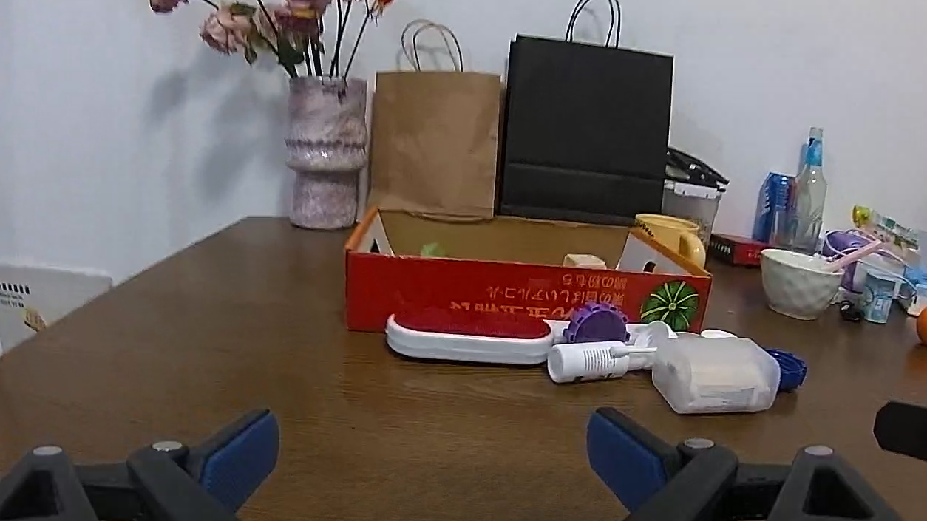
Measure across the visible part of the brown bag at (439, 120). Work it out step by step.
Actual size ≈ 21.1 cm
Edges: (371, 116), (498, 124)
Apparent size = √((498 - 371)² + (124 - 116)²) = 127 px
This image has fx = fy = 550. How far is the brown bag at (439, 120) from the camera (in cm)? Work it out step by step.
Distance from the camera = focal length · actual size / apparent size = 550 · 21.1 / 127 = 91.4 cm
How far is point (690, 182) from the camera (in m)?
0.810
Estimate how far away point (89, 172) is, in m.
0.979
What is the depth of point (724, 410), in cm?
35.8
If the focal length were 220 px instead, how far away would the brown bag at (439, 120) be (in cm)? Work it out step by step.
Distance from the camera = focal length · actual size / apparent size = 220 · 21.1 / 127 = 36.6 cm
